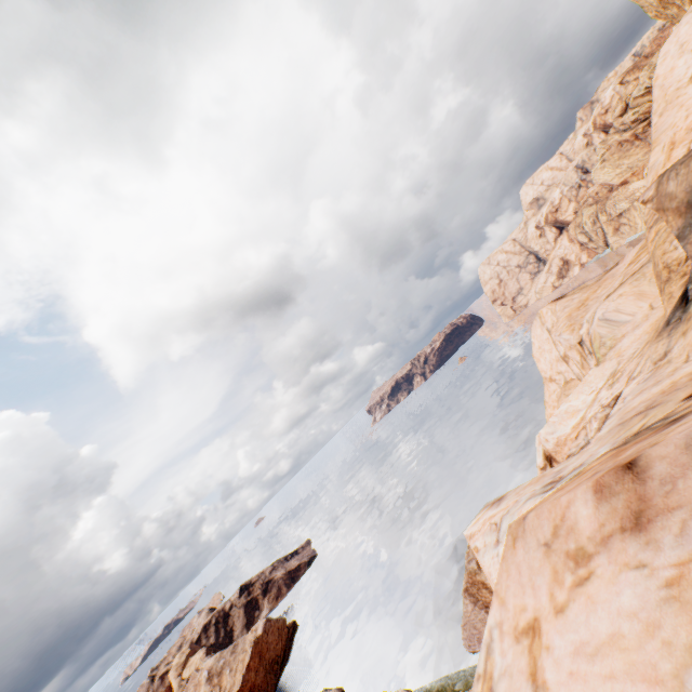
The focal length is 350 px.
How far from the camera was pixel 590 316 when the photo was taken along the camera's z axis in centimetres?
2036

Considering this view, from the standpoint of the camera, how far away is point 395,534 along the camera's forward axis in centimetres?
6925

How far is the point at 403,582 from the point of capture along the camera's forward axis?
53.1m

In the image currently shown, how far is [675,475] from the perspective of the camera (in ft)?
9.97

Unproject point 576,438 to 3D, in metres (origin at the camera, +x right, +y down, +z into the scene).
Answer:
(10.24, 4.10, 15.35)

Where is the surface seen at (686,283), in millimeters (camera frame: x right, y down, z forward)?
(12792, -2339, 13016)

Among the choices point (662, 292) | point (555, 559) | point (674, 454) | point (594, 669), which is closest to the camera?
point (594, 669)

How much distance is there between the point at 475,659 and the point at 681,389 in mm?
38555

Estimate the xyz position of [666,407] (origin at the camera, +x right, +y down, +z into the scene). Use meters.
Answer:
(7.12, 1.36, 7.68)

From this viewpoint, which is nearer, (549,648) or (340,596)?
(549,648)

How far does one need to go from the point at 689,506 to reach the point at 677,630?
35.8 inches

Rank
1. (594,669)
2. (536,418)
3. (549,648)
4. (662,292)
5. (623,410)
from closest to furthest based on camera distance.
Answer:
(594,669), (549,648), (623,410), (662,292), (536,418)

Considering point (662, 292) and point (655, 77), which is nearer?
point (662, 292)

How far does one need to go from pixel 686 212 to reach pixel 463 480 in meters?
61.9

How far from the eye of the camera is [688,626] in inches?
89.7

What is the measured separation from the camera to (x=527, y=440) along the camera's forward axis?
58.4 metres

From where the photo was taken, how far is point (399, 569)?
57250mm

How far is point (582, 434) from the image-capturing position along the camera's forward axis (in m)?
15.0

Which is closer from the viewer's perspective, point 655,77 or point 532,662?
point 532,662

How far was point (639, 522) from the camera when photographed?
3150mm

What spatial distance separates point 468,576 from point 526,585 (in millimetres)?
44140

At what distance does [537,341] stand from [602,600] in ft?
115

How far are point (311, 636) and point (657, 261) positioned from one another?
249 feet
